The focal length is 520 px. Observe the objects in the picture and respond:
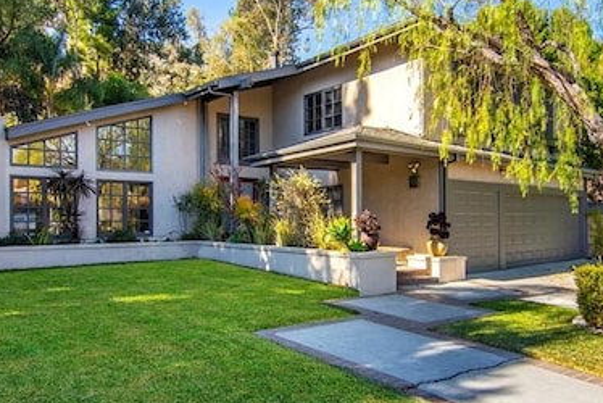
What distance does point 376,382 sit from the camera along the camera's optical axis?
16.0ft

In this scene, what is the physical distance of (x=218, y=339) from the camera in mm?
6344

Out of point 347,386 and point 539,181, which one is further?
point 539,181

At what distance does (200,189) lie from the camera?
53.9ft

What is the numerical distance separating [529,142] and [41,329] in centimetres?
789

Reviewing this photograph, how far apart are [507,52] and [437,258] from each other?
5795mm

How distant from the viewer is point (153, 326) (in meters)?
6.99

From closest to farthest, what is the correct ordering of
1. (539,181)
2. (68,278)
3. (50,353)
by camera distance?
(50,353), (539,181), (68,278)

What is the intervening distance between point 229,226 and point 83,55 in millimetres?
17921

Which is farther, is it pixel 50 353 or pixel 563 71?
pixel 563 71

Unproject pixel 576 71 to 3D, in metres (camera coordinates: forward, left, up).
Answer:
(7.66, -4.20, 1.98)

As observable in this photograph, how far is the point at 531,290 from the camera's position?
10472mm

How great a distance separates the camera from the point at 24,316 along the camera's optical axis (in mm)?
7649

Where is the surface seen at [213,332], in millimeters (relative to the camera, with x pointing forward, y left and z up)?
(6663, 1113, -1686)

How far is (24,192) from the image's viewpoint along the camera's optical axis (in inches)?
574

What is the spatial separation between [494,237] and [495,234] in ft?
0.39

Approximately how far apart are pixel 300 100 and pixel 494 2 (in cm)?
1019

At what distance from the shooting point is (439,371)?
206 inches

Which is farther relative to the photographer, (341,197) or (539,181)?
(341,197)

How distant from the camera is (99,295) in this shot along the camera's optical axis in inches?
369

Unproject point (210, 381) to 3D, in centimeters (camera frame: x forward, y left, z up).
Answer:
(480, 83, -166)

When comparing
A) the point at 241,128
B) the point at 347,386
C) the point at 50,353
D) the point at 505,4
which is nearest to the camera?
the point at 347,386

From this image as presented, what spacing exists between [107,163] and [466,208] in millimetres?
10488
